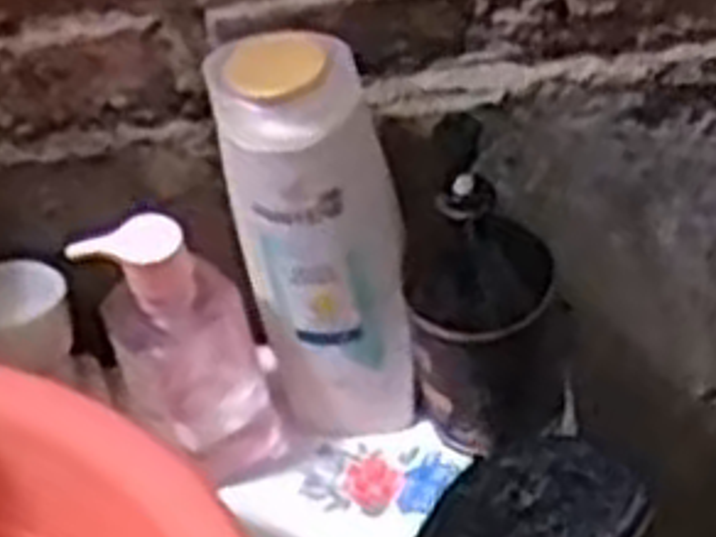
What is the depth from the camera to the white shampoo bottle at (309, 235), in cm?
75.3
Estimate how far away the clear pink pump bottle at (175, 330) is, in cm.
75.7
